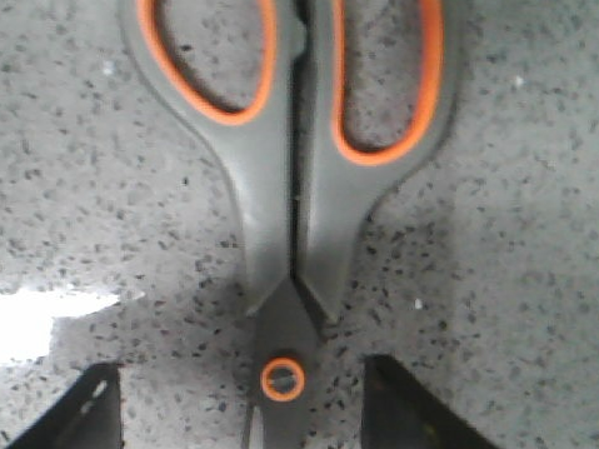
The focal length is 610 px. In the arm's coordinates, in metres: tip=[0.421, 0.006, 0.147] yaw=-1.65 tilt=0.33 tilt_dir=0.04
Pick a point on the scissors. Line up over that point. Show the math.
Scissors: at (304, 193)
Spot straight below the gripper: (248, 362)
Gap right in the image ≈ 0.014 m
Gap up in the image ≈ 0.040 m
Image right, in the arm's axes = (cos(yaw), sin(yaw)) = (cos(-1.65), sin(-1.65)) = (-0.079, -0.997)
Image up, in the arm's axes = (-sin(yaw), cos(yaw)) = (0.997, -0.079)
Move = gap right × image right + gap up × image up = 0.014 × (-0.079, -0.997) + 0.040 × (0.997, -0.079) = (0.039, -0.017) m
Target = tip + move = (0.421, 0.006) + (0.039, -0.017) = (0.460, -0.011) m
Length of the move = √(0.039² + (-0.017)²) = 0.043 m
Lined up before moving (within 0.02 m)? 0.043 ≥ 0.02, so no
